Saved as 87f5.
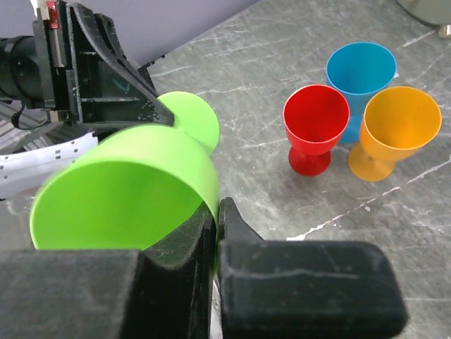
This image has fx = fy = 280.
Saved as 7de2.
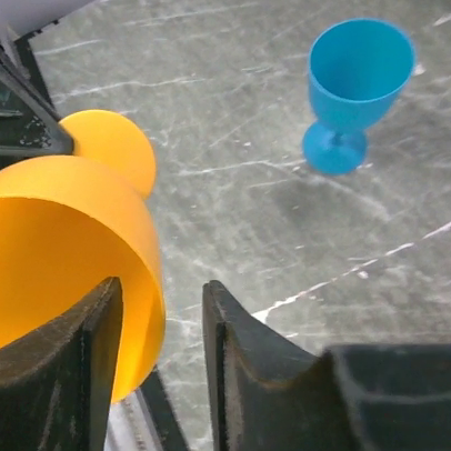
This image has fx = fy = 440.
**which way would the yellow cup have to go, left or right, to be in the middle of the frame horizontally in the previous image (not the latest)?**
left

